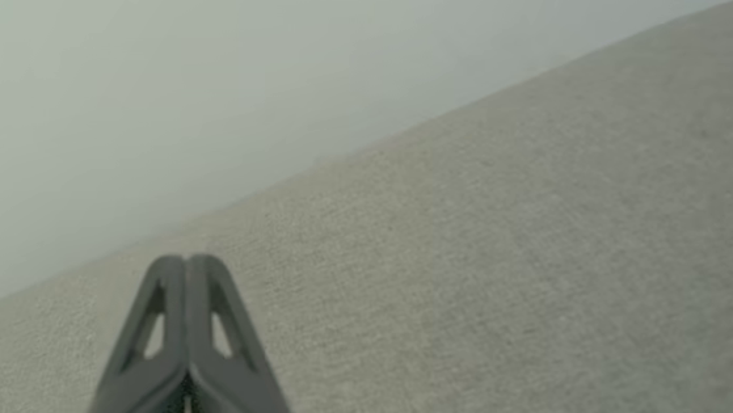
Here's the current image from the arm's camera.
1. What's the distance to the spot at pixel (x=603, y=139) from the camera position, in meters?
Approx. 0.351 meters.
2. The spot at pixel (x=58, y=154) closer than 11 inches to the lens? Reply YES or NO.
NO.
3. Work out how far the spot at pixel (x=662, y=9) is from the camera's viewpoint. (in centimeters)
Approx. 63.8 centimeters.
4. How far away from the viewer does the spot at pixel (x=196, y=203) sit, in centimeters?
Approx. 62.6 centimeters.
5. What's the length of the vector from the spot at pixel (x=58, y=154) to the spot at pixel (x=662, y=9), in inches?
Approx. 21.6 inches.
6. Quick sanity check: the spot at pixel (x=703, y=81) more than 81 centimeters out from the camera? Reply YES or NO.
NO.
